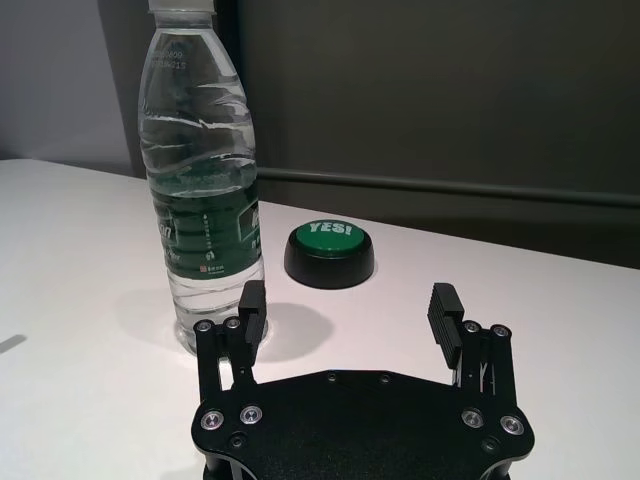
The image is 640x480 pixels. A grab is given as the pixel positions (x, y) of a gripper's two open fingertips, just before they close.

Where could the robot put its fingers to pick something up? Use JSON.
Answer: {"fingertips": [[281, 264], [376, 259]]}

